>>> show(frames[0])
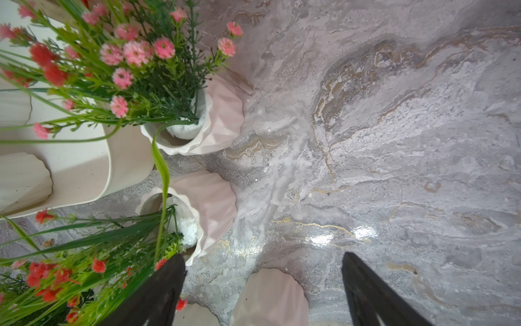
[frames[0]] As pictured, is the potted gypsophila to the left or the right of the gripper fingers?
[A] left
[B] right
A
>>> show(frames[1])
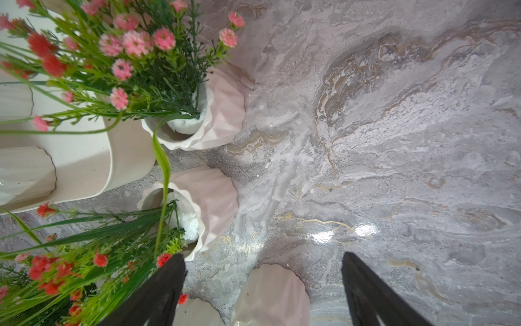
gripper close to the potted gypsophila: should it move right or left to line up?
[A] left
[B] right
A
